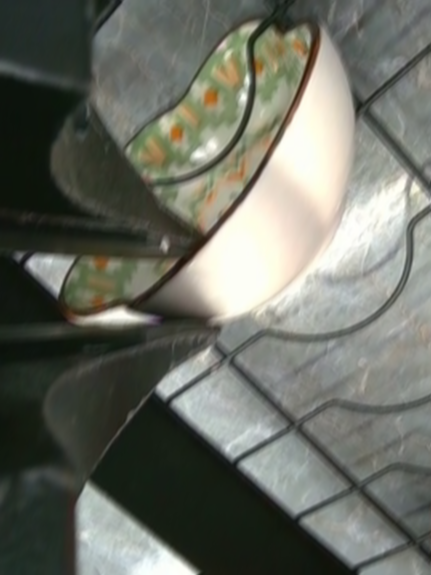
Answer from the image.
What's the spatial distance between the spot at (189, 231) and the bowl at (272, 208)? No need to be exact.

about 20 millimeters

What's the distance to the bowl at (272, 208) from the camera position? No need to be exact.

about 134 millimeters

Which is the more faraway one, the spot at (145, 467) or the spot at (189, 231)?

the spot at (145, 467)

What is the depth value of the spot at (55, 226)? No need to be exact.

about 75 millimeters

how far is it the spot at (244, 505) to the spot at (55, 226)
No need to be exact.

about 183 millimeters

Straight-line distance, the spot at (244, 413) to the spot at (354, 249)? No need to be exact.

about 87 millimeters

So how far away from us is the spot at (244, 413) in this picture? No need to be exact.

about 260 millimeters

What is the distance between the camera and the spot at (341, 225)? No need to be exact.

about 215 millimeters

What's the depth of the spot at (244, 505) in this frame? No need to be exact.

about 233 millimeters

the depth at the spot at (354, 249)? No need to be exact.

about 217 millimeters

